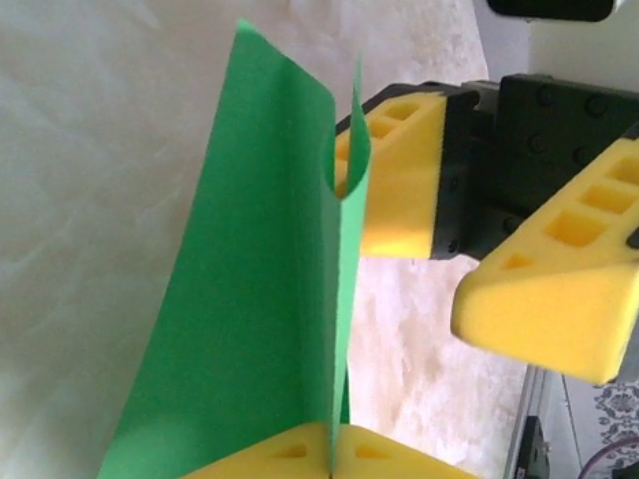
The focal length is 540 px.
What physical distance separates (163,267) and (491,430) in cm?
33.9

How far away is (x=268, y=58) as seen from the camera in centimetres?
12.9

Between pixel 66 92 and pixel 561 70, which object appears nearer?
pixel 66 92

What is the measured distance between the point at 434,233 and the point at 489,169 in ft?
0.096

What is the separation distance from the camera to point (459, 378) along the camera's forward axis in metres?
0.356

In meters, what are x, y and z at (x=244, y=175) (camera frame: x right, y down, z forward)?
(-0.017, -0.014, 0.123)

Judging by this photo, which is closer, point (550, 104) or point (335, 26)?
point (550, 104)

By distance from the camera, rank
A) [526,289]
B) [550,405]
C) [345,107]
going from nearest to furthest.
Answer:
[526,289] < [345,107] < [550,405]

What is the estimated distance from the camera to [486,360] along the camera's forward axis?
1.366 ft

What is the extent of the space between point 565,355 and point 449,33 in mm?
391

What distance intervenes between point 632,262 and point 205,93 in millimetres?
134

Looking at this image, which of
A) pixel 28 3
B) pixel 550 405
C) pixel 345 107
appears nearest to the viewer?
pixel 28 3

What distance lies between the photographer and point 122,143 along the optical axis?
146mm

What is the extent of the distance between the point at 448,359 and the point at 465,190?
17.8 cm

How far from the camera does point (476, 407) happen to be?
0.380 m

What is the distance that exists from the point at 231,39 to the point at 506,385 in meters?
0.385

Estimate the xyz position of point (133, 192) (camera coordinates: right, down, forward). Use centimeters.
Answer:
(-5.0, -1.3, 14.7)

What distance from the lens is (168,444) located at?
125mm

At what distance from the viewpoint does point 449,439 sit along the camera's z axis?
0.325 metres

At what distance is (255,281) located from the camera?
12.3 cm

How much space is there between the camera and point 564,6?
14.1 centimetres

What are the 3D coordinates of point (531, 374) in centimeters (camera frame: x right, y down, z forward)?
(21.9, 13.9, 54.8)

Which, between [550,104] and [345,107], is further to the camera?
[345,107]
